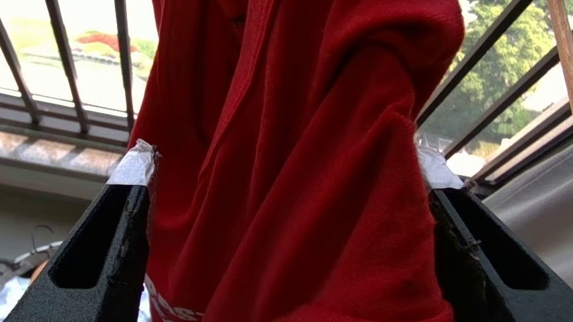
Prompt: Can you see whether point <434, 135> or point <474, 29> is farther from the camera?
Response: point <434, 135>

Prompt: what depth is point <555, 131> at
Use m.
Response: 0.943

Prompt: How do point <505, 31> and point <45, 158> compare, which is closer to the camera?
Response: point <505, 31>

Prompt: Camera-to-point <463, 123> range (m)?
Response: 0.996

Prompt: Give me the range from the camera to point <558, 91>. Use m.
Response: 0.908

